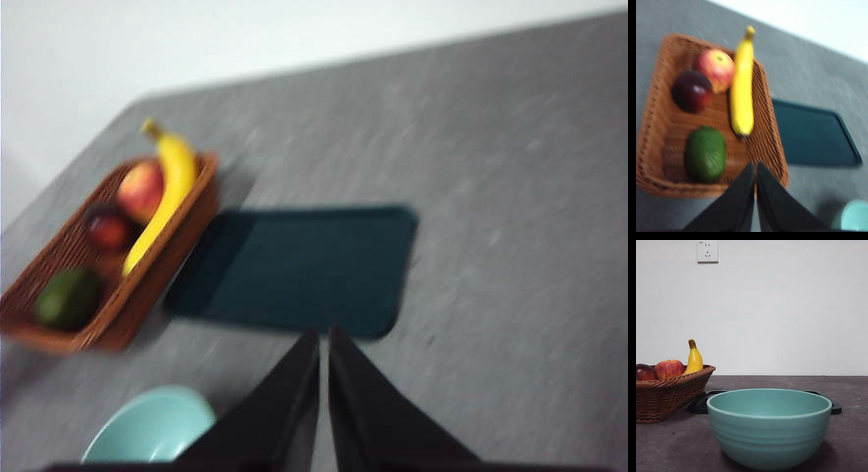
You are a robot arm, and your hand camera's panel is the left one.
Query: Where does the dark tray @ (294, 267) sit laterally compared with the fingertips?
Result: left: 1 inch
